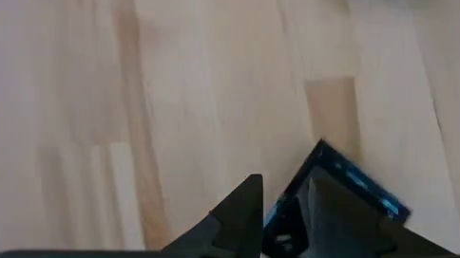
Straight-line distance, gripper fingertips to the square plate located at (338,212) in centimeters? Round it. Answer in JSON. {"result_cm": 3}
